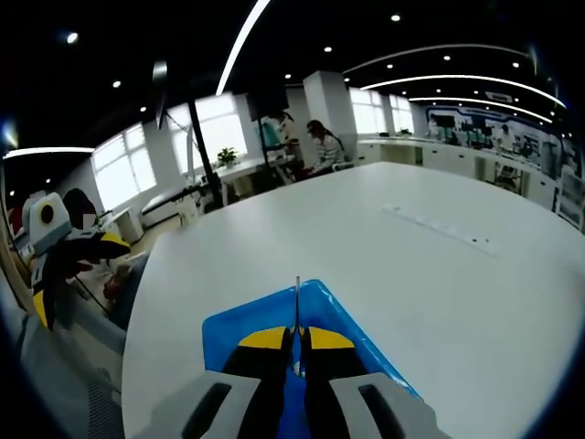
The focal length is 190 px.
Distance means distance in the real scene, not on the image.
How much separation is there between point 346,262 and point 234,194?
2753 millimetres

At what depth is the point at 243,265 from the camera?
1.064 feet

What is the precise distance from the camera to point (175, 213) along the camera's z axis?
369.5cm

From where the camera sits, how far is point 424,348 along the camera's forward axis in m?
0.131

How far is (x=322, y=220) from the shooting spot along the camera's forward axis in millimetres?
425

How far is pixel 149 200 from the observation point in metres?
3.304

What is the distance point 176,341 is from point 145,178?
175.05 inches

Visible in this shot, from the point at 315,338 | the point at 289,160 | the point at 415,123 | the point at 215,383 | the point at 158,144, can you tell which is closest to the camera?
the point at 215,383

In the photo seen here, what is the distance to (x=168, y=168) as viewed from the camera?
130.67 inches

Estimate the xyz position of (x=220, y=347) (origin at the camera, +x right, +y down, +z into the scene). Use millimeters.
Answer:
(-67, 103, 142)

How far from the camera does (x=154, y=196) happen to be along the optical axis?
3338 millimetres

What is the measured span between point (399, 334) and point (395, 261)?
0.126 meters

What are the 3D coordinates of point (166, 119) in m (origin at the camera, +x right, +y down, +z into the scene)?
(-2.771, -2.461, 2.922)

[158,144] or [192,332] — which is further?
[158,144]

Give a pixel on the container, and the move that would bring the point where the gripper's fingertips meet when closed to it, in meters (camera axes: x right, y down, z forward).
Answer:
(335, 315), offset (0.030, 0.009, 0.027)

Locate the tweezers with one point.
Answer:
(298, 297)

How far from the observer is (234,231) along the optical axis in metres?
0.460

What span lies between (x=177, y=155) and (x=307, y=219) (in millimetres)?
4178

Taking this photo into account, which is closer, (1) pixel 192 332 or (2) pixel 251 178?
(1) pixel 192 332
